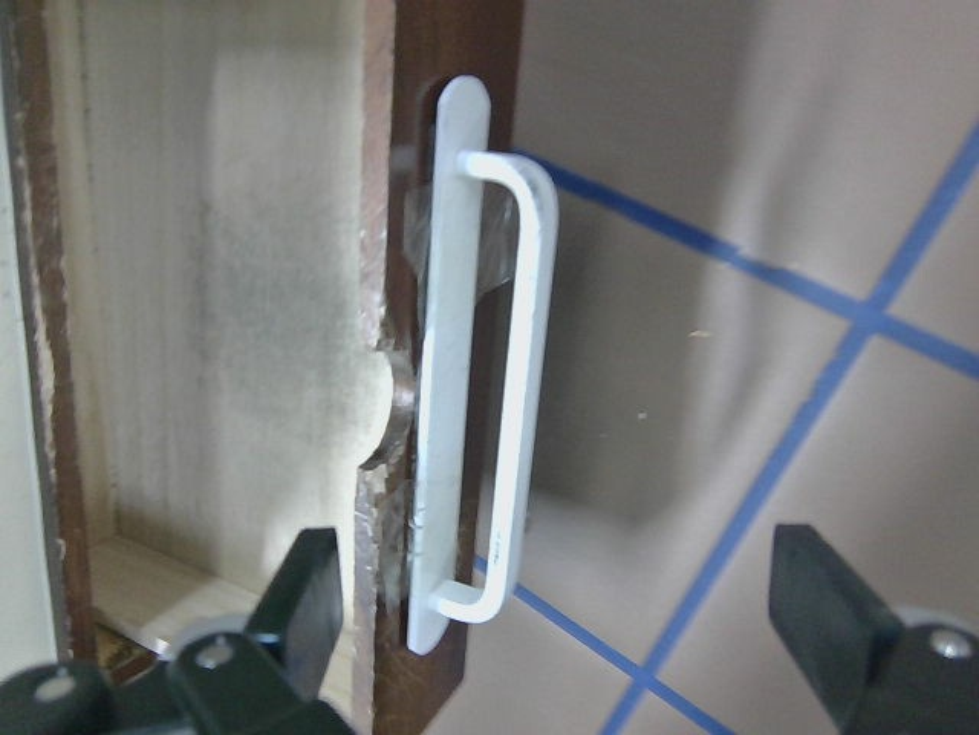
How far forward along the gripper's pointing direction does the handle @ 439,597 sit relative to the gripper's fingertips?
9.1 centimetres
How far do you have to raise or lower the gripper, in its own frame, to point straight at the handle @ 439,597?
6.7 centimetres down
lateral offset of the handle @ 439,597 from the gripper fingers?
3.6 centimetres left
